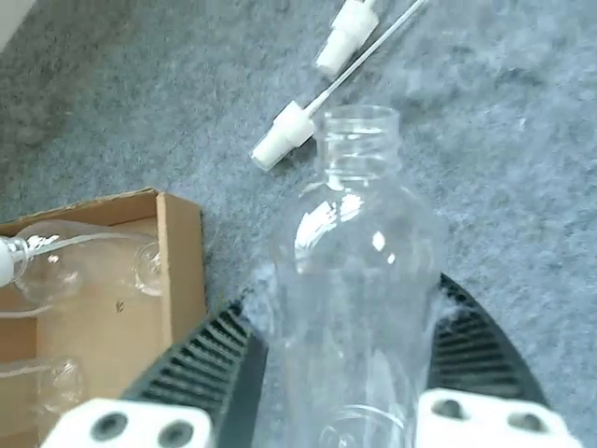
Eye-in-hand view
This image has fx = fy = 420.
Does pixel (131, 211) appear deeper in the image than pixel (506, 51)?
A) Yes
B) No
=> A
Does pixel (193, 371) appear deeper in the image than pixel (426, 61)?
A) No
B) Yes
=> A
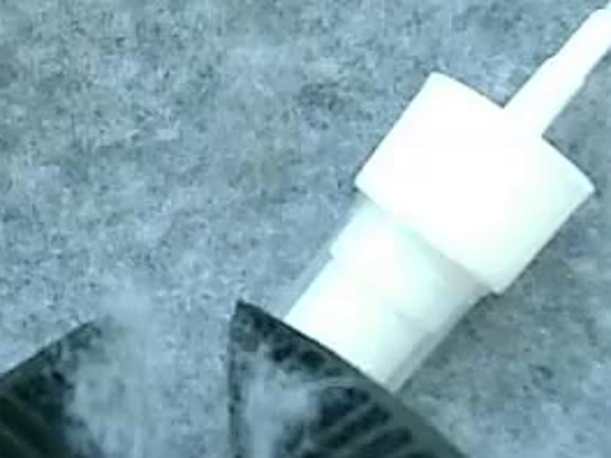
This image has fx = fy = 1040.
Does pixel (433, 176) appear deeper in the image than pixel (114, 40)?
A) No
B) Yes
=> A
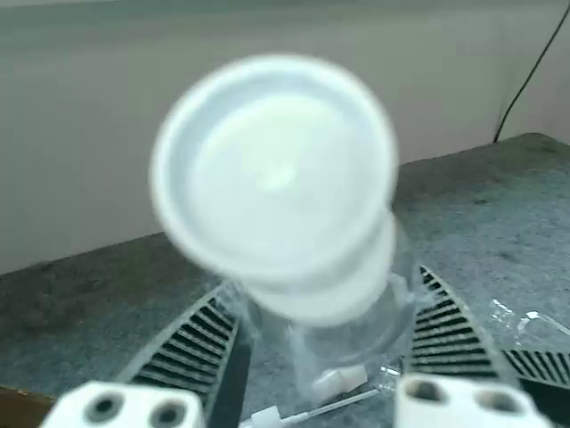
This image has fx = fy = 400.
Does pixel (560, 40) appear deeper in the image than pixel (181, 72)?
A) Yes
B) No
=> A
